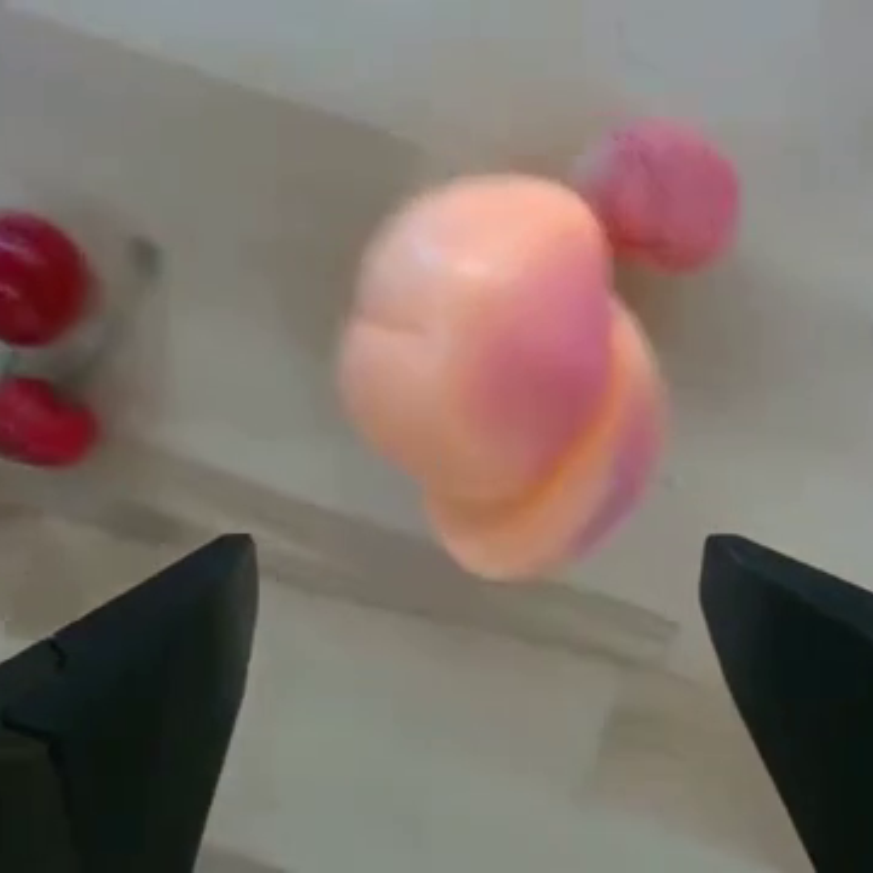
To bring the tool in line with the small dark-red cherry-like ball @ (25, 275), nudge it left.
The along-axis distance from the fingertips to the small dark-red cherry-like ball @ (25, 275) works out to 42 millimeters.
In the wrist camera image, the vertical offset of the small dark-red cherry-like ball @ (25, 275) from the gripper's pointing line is 34 millimeters up.
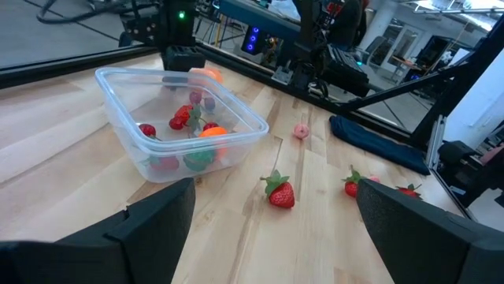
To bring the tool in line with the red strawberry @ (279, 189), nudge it right.
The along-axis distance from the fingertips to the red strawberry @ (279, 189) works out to 203 millimeters.
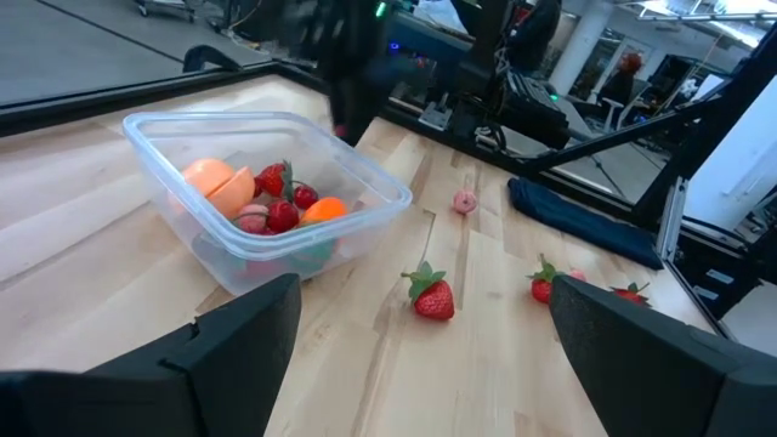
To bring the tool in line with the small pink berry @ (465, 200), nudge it right.
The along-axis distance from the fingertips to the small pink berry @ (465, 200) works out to 385 millimeters.
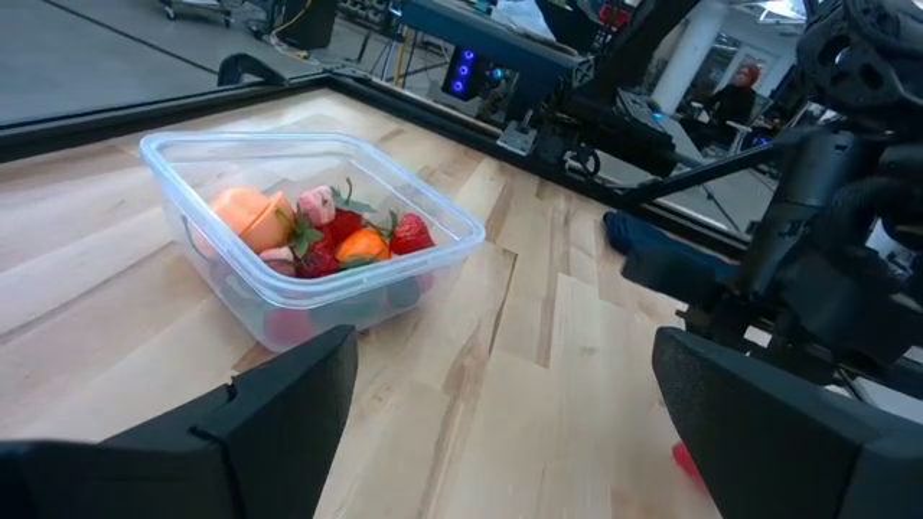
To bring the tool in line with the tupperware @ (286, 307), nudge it left.
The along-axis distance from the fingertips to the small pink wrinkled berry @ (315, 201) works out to 227 millimeters.
